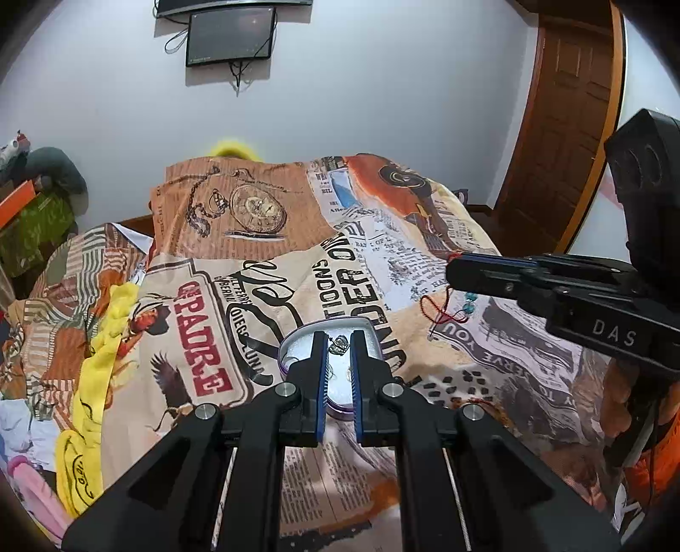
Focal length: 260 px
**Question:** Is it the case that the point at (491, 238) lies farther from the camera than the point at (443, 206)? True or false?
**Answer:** True.

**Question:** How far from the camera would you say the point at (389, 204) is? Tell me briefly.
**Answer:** About 64.5 centimetres.

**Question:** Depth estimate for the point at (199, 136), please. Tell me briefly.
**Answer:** Approximately 102.3 centimetres.

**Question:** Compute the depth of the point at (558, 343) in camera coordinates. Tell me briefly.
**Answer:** Approximately 27.5 centimetres.

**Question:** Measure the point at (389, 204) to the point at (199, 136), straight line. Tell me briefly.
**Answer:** It comes to 103.8 centimetres.

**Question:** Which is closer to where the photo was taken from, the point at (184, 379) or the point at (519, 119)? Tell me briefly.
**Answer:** That's the point at (184, 379).

